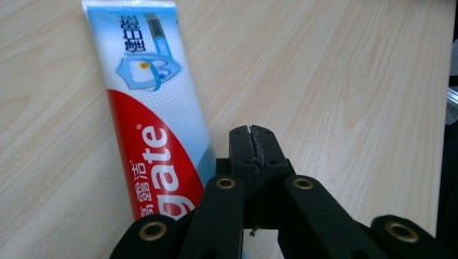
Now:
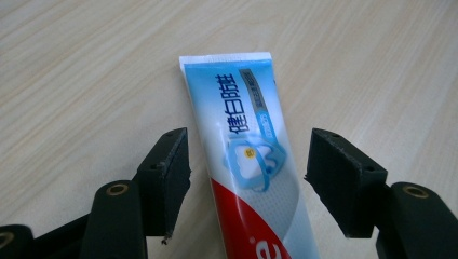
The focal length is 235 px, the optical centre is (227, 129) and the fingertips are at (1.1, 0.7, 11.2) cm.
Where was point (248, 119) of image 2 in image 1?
[145, 43]
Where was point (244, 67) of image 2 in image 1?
[149, 11]
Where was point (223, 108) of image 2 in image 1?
[121, 34]
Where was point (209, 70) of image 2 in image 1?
[111, 11]
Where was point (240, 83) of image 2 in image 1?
[141, 19]
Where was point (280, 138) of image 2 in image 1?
[175, 56]
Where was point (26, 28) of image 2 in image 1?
out of view
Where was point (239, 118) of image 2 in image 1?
[137, 42]
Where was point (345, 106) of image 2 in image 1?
[246, 46]
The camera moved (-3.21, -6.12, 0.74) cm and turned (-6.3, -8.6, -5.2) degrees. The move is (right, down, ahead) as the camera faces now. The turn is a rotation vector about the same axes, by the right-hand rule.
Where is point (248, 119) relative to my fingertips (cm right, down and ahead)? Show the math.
Same point in image 1: (145, 43)
Lens distortion: small
With the camera's turn undone = (145, 43) rotated by (6.3, 8.6, 5.2) degrees = (189, 11)
Shift in y = 11 - 119 = -108 px
Pixels from centre = 11 - 129 = -118 px
Depth = (focal length · move down - pixels from centre · move ahead) / shift = (235 · (-6.12) - (-118) · 0.74) / (-108) = (-1438.2 - (-87.32)) / (-108) = -1350.88 / (-108) = 12.5 cm
Right of the camera = (x - centre x) · depth / focal length = (248 - 227) · 12.5 / 235 = 1.1 cm
Down from the camera = (y - centre y) · depth / focal length = (119 - 129) · 12.5 / 235 = -0.5 cm
From the fingertips = (right, down, depth) - fingertips = (1.1, -0.5, 12.5) - (1.1, 0.7, 11.2) = (0.0, -1.2, 1.3) cm
Between the fingers? no
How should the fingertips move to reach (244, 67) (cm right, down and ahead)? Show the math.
Same point in image 1: (149, 11)
Lens distortion: small
With the camera's turn undone = (149, 11) rotated by (6.3, 8.6, 5.2) degrees = (195, -24)
Shift in y = -24 - 67 = -91 px
Pixels from centre = -24 - 129 = -153 px
Depth = (focal length · move down - pixels from centre · move ahead) / shift = (235 · (-6.12) - (-153) · 0.74) / (-91) = (-1438.2 - (-113.22)) / (-91) = -1324.98 / (-91) = 14.6 cm
Right of the camera = (x - centre x) · depth / focal length = (244 - 227) · 14.6 / 235 = 1.1 cm
Down from the camera = (y - centre y) · depth / focal length = (67 - 129) · 14.6 / 235 = -3.9 cm
From the fingertips = (right, down, depth) - fingertips = (1.1, -3.9, 14.6) - (1.1, 0.7, 11.2) = (0.0, -4.6, 3.4) cm
Between the fingers? no
